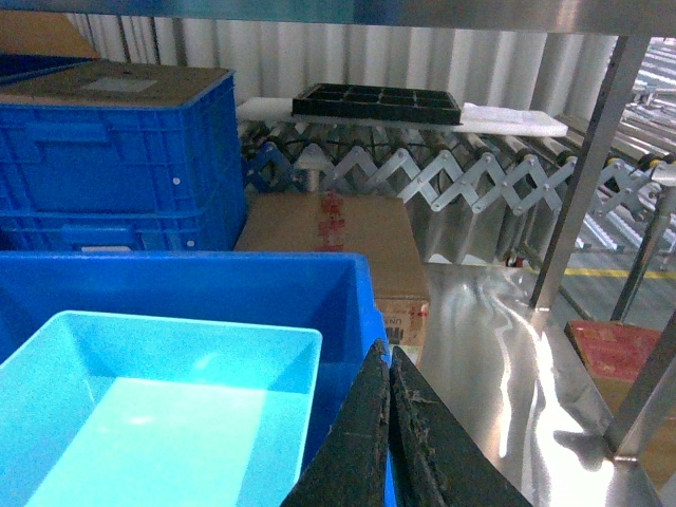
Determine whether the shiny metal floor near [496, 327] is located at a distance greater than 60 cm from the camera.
yes
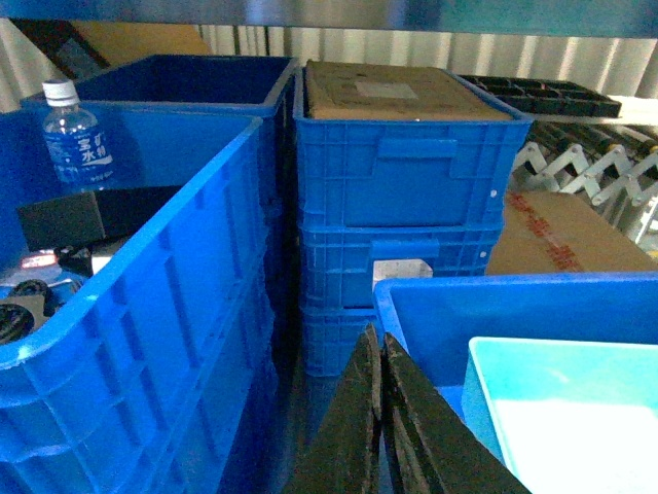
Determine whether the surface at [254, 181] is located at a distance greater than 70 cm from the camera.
no
